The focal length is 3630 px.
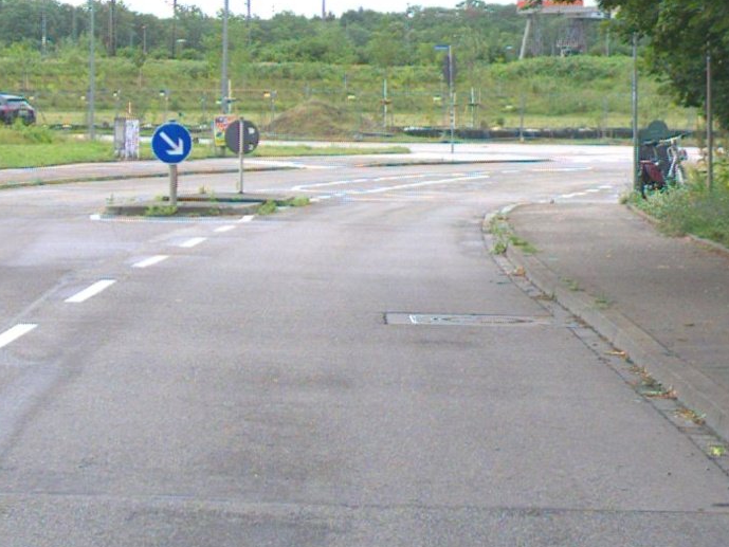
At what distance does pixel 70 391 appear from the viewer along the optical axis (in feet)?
57.2

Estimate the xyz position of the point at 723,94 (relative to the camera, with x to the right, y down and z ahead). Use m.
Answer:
(5.29, -2.62, 53.55)

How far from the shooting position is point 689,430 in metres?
16.9

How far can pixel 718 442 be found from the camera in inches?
638

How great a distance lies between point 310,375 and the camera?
63.5 feet

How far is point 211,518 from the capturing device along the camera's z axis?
1273 cm

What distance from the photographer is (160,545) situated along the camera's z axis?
12057mm

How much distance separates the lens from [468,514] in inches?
520

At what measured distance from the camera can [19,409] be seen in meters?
16.5

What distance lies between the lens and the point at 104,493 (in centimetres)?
1344
